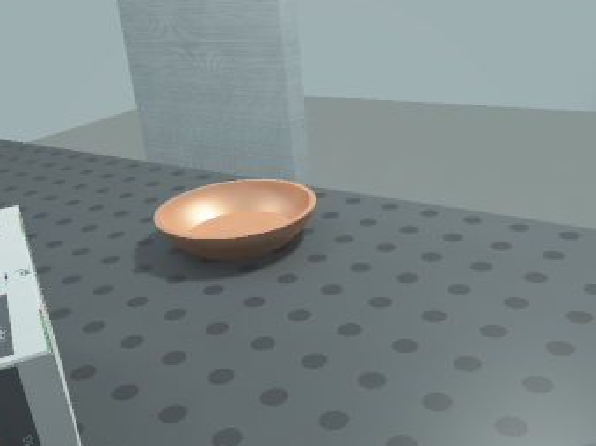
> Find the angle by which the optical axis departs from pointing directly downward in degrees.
68
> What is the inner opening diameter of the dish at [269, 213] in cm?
10.4
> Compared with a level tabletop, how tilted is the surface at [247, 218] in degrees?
2
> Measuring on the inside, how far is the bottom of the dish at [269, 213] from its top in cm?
1.9
